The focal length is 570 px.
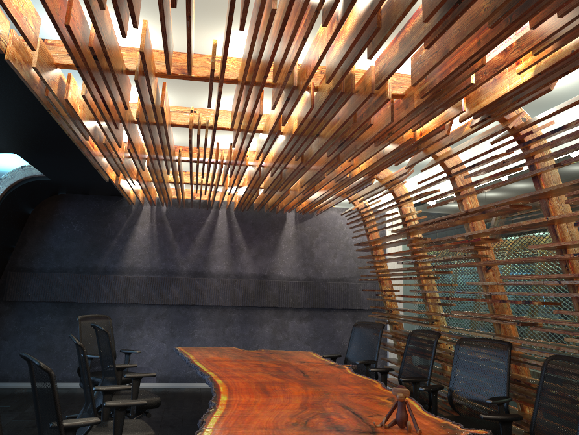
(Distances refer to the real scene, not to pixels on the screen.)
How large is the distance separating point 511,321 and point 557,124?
7.04 feet

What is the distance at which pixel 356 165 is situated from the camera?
20.4 ft

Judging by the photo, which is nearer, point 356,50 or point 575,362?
point 356,50

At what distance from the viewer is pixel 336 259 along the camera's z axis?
34.7 ft

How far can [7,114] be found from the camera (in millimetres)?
5077

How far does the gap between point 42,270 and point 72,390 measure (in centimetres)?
195

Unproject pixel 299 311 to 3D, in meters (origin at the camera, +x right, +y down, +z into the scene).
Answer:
(0.17, 1.62, 10.37)

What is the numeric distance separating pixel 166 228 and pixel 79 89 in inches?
228

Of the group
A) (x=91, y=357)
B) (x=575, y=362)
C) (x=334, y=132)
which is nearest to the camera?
(x=575, y=362)

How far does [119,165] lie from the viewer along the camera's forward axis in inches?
263

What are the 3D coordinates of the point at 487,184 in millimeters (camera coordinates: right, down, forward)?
(2637, -432, 7557)

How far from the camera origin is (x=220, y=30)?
436 cm

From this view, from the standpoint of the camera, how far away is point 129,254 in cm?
1002

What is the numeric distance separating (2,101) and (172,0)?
2.81 metres

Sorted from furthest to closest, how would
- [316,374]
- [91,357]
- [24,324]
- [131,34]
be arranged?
[24,324] > [91,357] > [316,374] > [131,34]

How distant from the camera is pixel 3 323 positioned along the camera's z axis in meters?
9.60

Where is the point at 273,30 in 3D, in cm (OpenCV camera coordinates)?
(-9, -106, 314)

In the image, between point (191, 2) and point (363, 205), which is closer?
point (191, 2)

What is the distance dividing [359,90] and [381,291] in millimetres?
4768

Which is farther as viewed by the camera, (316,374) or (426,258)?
(426,258)

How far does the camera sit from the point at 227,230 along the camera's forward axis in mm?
10322

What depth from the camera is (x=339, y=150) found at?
5.56 meters

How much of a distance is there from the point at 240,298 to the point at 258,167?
14.2 ft
